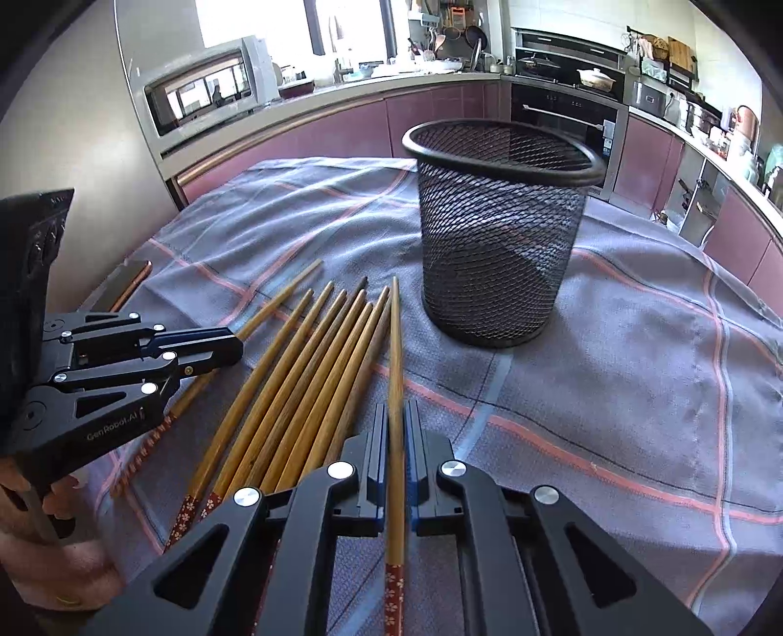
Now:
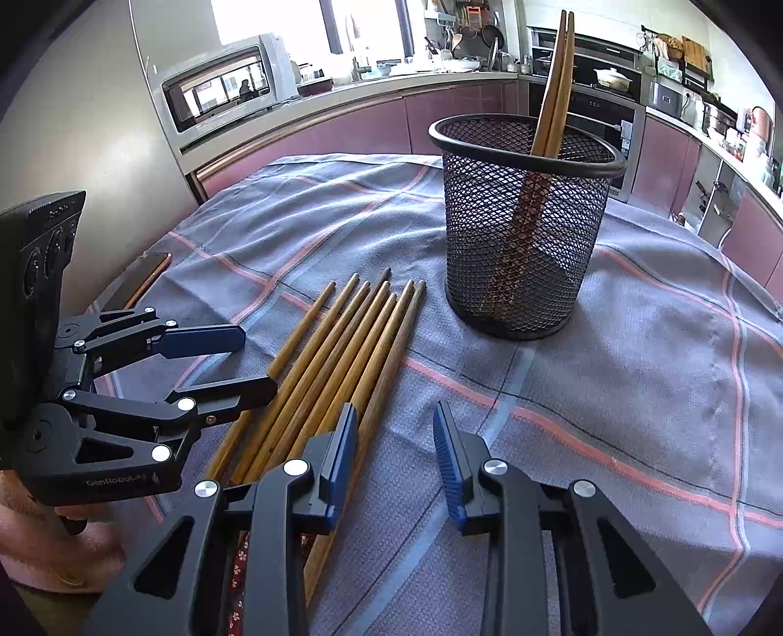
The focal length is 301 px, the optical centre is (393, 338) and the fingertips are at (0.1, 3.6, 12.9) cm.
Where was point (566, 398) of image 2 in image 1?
[544, 406]
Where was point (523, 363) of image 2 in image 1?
[500, 371]
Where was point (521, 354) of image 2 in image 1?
[498, 362]
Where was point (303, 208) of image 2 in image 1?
[281, 215]
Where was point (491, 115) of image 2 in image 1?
[469, 120]
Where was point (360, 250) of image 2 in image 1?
[337, 258]
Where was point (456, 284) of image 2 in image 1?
[432, 293]
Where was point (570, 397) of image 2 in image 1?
[548, 405]
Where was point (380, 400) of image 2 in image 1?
[353, 409]
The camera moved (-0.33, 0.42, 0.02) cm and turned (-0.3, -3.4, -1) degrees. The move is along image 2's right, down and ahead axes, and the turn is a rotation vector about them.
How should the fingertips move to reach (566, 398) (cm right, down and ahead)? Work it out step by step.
In image 1: (544, 406)
Lens distortion: noticeable, but triangulation still works here
Corrected for the turn = (544, 406) rotated by (0.3, 3.4, 1) degrees = (566, 409)
Parallax in y = 409 − 398 = 11 px
Pixels from centre = 409 − 338 = 71 px
Depth = (focal length × move down − pixels from centre × move ahead) / parallax = (301 × 0.42 − 71 × 0.02) / 11 = (126.42 − 1.42) / 11 = 125 / 11 = 11.4 cm
Right of the camera ≈ 7.6 cm
Down from the camera ≈ 2.6 cm
Offset = (right, down, depth) − fingertips = (7.6, 2.6, 11.4) − (0.1, 3.6, 12.9) = (7.5, -1.0, -1.5) cm
Is that point where the fingertips would close? no
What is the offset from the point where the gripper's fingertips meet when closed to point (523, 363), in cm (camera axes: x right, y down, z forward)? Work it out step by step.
In image 1: (500, 371)
Lens distortion: small
Corrected for the turn = (500, 371) rotated by (0.3, 3.4, 1) degrees = (520, 372)
Parallax in y = 372 − 363 = 9 px, too small to triangulate
Estimated depth ≈ 13.9 cm
Right of the camera ≈ 6.5 cm
Down from the camera ≈ 1.2 cm
Offset = (right, down, depth) − fingertips = (6.5, 1.2, 13.9) − (0.1, 3.6, 12.9) = (6.4, -2.4, 1.0) cm
Is that point where the fingertips would close? no
